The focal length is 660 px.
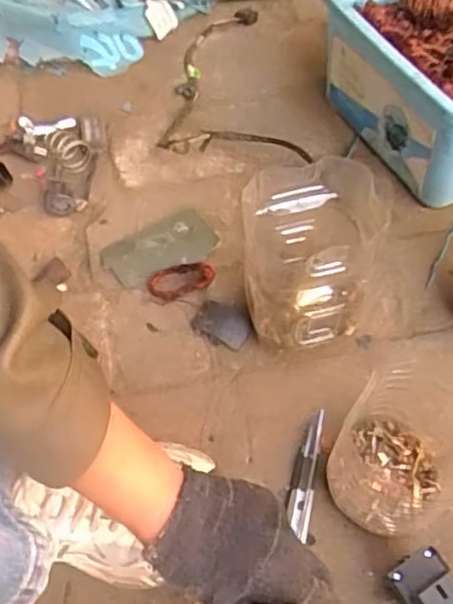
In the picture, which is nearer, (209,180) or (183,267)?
(183,267)

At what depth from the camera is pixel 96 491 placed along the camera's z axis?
0.381m

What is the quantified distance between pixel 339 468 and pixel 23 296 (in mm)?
331

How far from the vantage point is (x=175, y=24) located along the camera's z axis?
86.6cm

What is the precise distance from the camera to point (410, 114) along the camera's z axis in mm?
652

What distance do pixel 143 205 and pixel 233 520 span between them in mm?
428

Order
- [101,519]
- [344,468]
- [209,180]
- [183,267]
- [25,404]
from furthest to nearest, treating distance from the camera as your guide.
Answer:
[209,180] → [183,267] → [344,468] → [101,519] → [25,404]

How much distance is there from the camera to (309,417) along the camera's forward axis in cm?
60.7

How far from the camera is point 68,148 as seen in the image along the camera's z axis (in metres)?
0.771

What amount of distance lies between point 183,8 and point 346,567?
0.710 m

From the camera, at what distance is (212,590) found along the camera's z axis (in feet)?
1.293

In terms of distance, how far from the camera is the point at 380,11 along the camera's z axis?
0.703m

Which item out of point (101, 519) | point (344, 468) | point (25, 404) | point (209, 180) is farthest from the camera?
point (209, 180)

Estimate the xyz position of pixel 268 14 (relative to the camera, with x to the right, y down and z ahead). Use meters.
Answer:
(0.057, -0.386, 0.892)

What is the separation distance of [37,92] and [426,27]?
47.7 centimetres

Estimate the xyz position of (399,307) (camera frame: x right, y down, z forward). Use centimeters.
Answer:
(17.7, 0.6, 66.8)

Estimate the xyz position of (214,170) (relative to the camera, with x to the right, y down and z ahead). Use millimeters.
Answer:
(-14, -150, 765)

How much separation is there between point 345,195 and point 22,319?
328mm

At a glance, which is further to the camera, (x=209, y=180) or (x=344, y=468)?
(x=209, y=180)

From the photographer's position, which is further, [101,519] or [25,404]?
[101,519]

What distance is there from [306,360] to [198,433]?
0.125 meters

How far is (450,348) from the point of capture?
0.642 metres

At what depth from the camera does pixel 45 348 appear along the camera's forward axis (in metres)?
0.365
